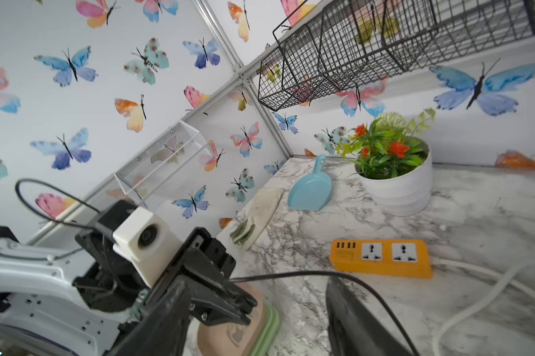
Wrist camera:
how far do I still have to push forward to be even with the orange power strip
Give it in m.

0.189

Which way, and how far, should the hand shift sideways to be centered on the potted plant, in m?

0.257 right

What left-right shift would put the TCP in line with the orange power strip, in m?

0.232 right

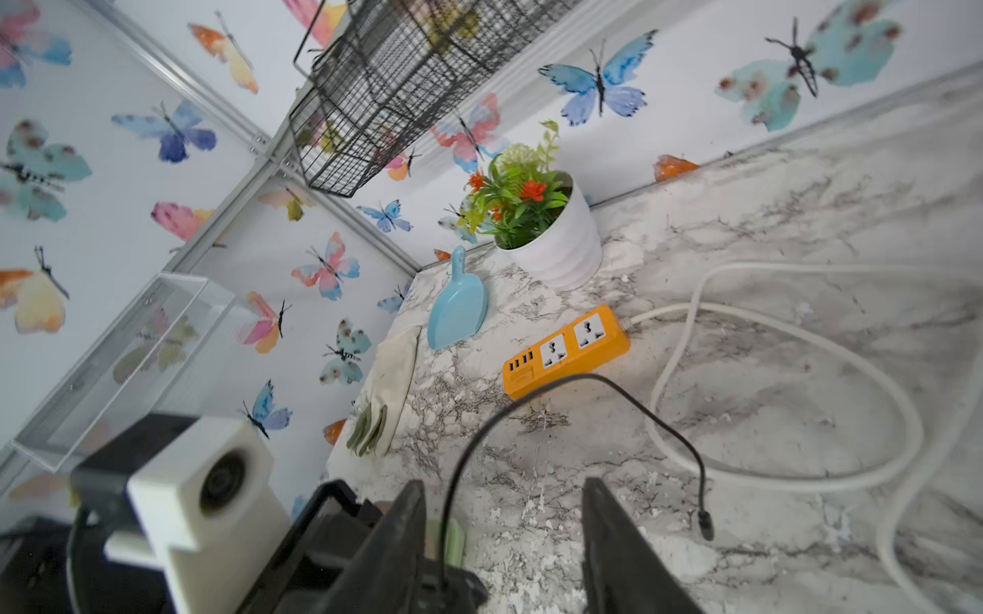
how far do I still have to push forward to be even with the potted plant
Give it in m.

0.347

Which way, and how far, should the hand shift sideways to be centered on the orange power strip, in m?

0.104 right

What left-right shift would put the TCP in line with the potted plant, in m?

0.036 right

